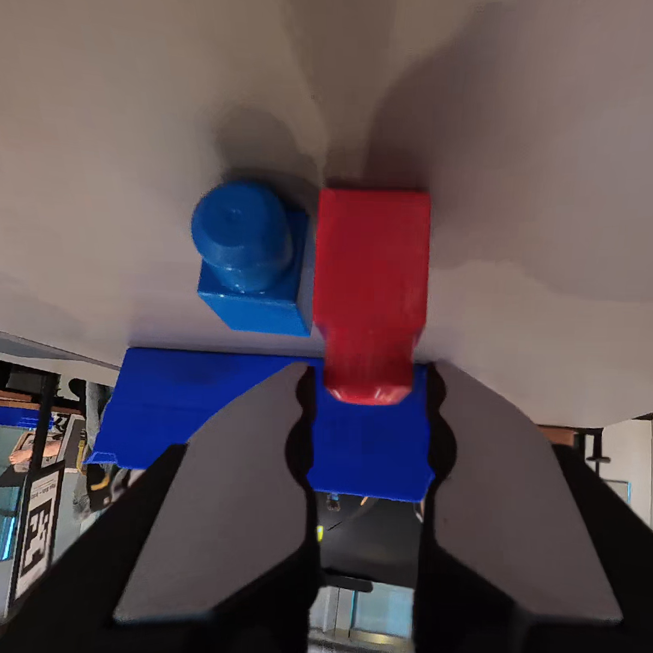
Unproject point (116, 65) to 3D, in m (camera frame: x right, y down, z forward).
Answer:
(-0.043, -0.053, 0.109)

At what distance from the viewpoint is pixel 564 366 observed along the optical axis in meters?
0.282

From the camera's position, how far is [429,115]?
4.12 inches

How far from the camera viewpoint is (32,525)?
103.5 centimetres

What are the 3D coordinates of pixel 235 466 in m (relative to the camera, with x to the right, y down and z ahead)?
(-0.018, 0.028, 0.086)

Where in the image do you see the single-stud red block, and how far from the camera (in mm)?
[370,266], 118 mm

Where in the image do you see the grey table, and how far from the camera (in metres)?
[588,102], 0.093 metres

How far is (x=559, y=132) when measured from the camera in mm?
102

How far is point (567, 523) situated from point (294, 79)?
10.2 cm

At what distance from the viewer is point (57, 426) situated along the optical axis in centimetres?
282.2

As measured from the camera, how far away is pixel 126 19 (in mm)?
98

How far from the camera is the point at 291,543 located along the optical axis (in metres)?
0.068

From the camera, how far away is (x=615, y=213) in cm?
12.4

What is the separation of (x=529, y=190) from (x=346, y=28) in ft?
0.206

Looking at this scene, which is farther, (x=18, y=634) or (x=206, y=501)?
(x=206, y=501)

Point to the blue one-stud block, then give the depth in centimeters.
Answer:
[251,261], 12.9 centimeters

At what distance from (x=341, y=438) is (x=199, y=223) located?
8.84 inches

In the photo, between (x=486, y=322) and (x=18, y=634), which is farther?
(x=486, y=322)

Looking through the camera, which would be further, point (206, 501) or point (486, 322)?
point (486, 322)

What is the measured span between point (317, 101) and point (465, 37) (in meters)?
0.034
